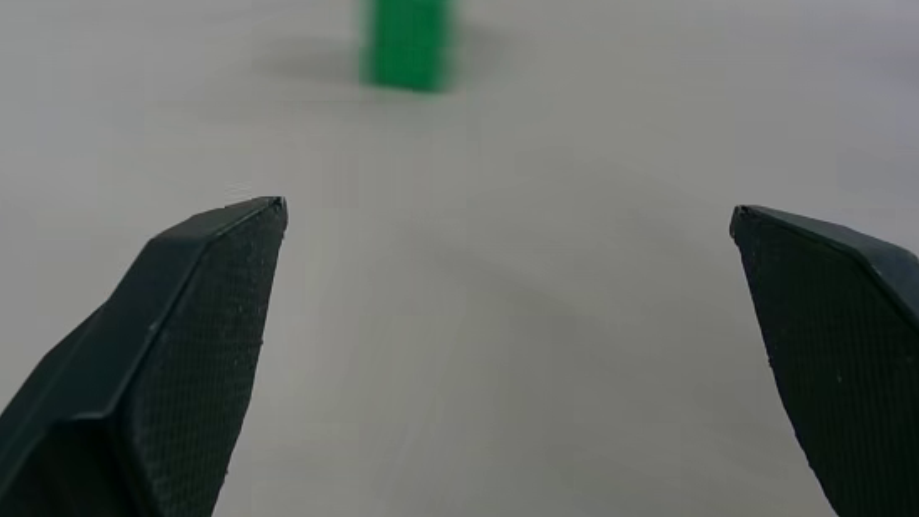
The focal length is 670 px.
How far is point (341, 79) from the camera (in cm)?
25.1
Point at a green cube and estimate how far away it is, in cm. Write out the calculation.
Location: (410, 22)
Opposite edges: (365, 18), (454, 28)
Size in the image = √((454 − 365)² + (28 − 18)²) = 90 px
Real size ≈ 3.3 cm
Distance = focal length × real size / size in the image = 670 × 3.3 / 90 = 24.6 cm
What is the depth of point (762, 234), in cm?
9.2
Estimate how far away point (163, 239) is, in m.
0.076
